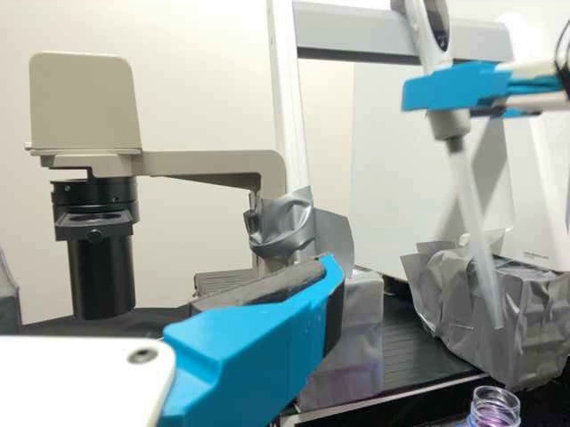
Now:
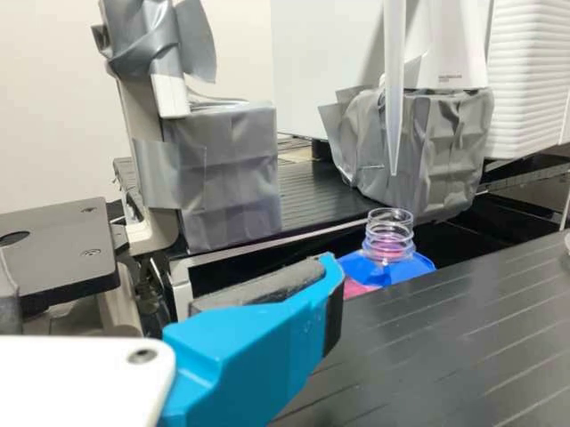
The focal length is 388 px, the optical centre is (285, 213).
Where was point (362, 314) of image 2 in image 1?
out of view
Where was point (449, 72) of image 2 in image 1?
[534, 251]
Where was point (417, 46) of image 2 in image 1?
[498, 218]
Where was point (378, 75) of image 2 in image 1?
[458, 233]
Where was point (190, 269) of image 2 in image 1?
[296, 425]
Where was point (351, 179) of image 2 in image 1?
[433, 329]
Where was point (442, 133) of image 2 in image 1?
[533, 309]
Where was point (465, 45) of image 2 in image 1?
[550, 232]
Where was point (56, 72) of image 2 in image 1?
[151, 189]
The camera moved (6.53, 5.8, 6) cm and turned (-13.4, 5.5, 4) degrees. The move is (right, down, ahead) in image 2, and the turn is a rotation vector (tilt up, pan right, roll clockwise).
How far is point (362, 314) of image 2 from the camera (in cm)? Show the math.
In image 1: out of view, so can't triangulate
Estimated depth ≈ 23.2 cm
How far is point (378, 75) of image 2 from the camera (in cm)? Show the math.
In image 1: (458, 233)
Lens distortion: small
Corrected for the turn = (458, 233) rotated by (13.4, -5.5, -4) degrees = (415, 132)
Disparity in y = 132 - 75 = 57 px
Pixels from centre = 132 - 213 = -81 px
Depth = (focal length × move down - pixels from centre × move ahead) / disparity = (388 × 5.8 - (-81) × 6) / 57 = (2250.4 - (-486)) / 57 = 2736.4 / 57 = 48.0 cm
